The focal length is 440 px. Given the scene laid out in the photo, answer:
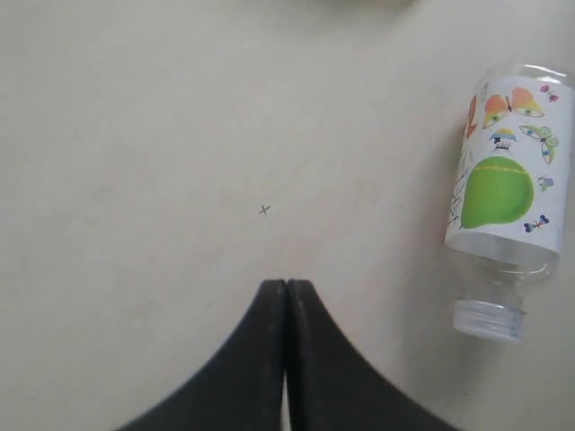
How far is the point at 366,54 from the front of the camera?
1.240 feet

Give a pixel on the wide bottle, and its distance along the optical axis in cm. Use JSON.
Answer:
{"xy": [501, 193], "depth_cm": 27.1}

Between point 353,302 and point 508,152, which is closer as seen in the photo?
point 508,152

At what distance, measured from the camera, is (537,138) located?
0.916 ft

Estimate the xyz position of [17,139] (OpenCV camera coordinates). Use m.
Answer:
(-0.228, -0.047, 0.379)

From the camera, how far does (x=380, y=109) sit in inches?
14.22

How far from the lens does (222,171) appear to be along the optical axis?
35.7 cm

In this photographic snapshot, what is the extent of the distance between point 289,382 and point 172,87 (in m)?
0.327

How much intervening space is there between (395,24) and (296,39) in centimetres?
8.7

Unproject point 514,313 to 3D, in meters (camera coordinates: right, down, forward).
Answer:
(0.136, 0.070, 0.266)

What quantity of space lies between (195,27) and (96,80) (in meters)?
0.099

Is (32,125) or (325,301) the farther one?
(32,125)

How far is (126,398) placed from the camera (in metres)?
0.310

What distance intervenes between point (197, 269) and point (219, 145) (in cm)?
10.2

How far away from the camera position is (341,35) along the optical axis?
1.266 feet

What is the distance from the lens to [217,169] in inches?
14.06

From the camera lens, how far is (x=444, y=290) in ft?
1.033

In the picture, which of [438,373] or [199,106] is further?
[199,106]
